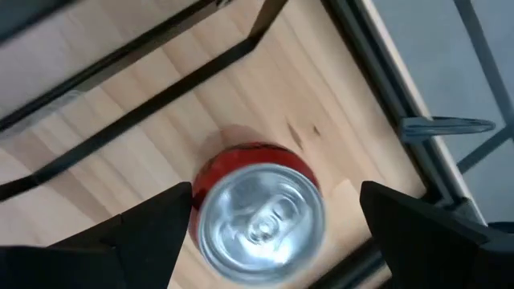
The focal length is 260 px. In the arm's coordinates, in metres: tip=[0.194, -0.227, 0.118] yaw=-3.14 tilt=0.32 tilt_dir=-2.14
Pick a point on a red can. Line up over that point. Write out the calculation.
Red can: at (261, 217)
Going straight down, the gripper lands at: (280, 190)
Gap right in the image ≈ -0.008 m
Gap up in the image ≈ -0.011 m
Image right, in the arm's axes = (cos(yaw), sin(yaw)) = (cos(-3.14), sin(-3.14)) = (-1.000, -0.002)
Image up, in the arm's axes = (-sin(yaw), cos(yaw)) = (0.002, -1.000)
Move = gap right × image right + gap up × image up = -0.008 × (-1.000, -0.002) + (-0.011) × (0.002, -1.000) = (0.008, 0.011) m
New position = tip + move = (0.194, -0.227) + (0.008, 0.011) = (0.202, -0.216) m
Length of the move = √(0.008² + 0.011²) = 0.014 m
Lined up to begin with (within 0.02 m)? 0.014 < 0.02, so yes
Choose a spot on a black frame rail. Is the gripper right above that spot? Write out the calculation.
Black frame rail: at (377, 48)
Going straight down, the gripper lands at: (280, 190)
Gap right in the image ≈ 0.111 m
Gap up in the image ≈ 0.090 m
Image right, in the arm's axes = (cos(yaw), sin(yaw)) = (cos(-3.14), sin(-3.14)) = (-1.000, -0.002)
Image up, in the arm's axes = (-sin(yaw), cos(yaw)) = (0.002, -1.000)
Move = gap right × image right + gap up × image up = 0.111 × (-1.000, -0.002) + 0.090 × (0.002, -1.000) = (-0.111, -0.090) m
New position = tip + move = (0.194, -0.227) + (-0.111, -0.090) = (0.083, -0.317) m
Length of the move = √((-0.111)² + (-0.090)²) = 0.143 m
Lined up (within 0.02 m)? 0.143 ≥ 0.02, so no
